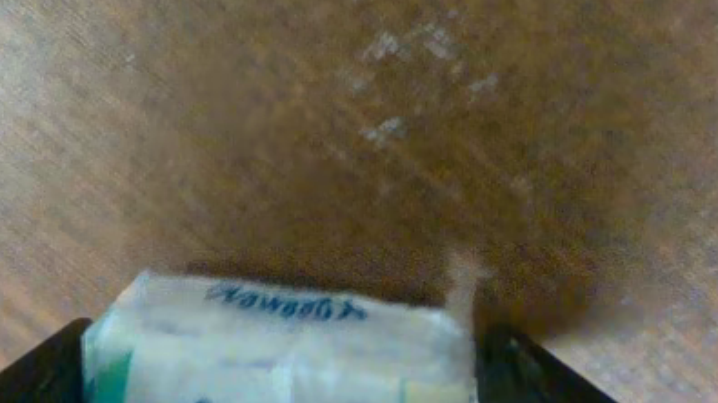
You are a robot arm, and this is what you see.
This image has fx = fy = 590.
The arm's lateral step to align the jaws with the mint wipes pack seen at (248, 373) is 5 mm left.
